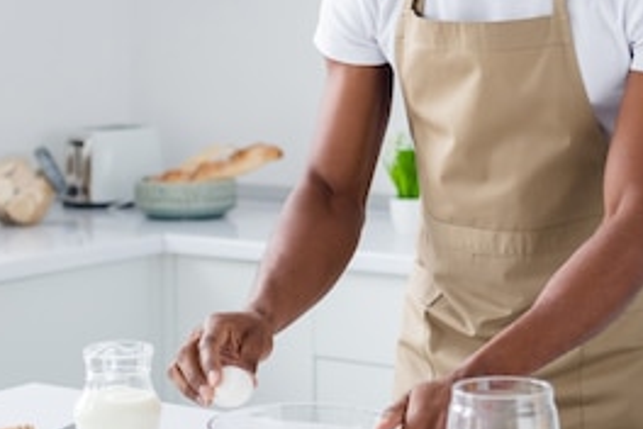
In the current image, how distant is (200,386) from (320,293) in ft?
1.22

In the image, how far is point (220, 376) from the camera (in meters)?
2.04

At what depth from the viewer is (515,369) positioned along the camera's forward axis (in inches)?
79.4

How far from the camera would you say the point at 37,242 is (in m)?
3.88

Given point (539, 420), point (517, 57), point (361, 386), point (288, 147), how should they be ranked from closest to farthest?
point (539, 420)
point (517, 57)
point (361, 386)
point (288, 147)

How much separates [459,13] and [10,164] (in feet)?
6.14

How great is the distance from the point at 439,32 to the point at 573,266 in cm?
42

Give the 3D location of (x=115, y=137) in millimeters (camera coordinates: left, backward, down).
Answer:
(454, -4344, -169)

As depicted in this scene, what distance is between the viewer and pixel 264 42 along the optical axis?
446cm

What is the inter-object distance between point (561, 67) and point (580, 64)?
24 millimetres

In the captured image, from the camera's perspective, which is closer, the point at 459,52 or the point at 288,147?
the point at 459,52

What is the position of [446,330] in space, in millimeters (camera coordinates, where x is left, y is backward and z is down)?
(-159, -2509, 147)

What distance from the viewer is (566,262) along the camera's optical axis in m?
2.37

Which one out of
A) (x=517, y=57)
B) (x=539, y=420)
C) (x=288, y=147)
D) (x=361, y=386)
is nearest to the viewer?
(x=539, y=420)

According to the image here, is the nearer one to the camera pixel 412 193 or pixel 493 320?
pixel 493 320

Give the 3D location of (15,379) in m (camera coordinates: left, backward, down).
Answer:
(0.57, -3.70, 0.31)

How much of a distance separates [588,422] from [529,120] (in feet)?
1.23

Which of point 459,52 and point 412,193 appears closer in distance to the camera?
point 459,52

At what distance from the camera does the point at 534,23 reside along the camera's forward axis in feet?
7.76

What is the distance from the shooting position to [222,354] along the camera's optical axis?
2.08m

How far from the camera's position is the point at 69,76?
4519 mm

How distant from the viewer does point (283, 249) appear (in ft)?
7.88

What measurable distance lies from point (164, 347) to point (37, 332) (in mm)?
344
